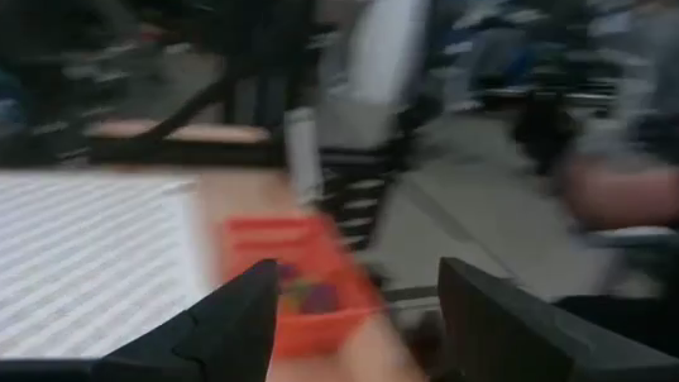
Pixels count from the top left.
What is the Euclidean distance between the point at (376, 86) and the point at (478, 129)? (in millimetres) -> approx 1139mm
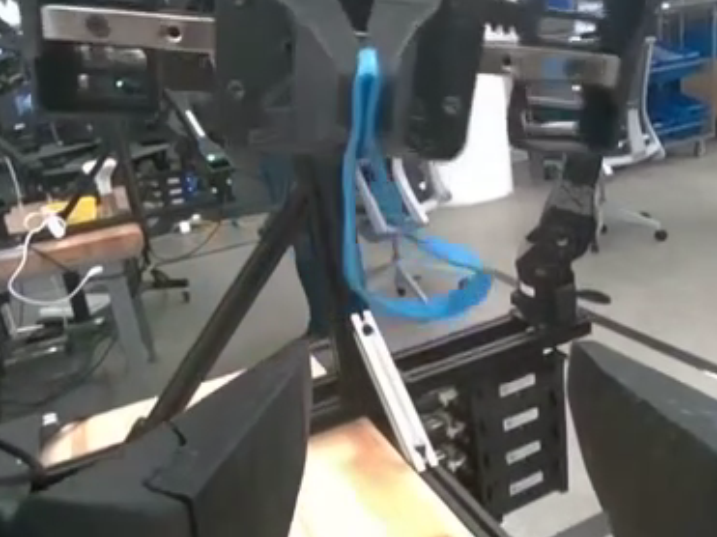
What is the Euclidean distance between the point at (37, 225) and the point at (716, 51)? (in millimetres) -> approx 4946mm
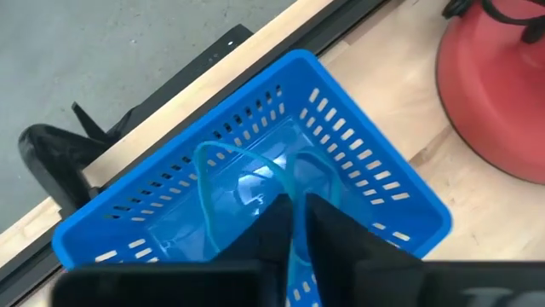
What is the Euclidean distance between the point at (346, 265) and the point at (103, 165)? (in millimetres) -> approx 183mm
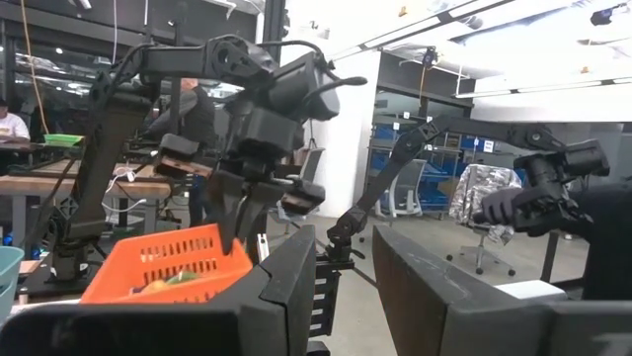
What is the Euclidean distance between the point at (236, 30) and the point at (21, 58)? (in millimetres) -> approx 2368mm
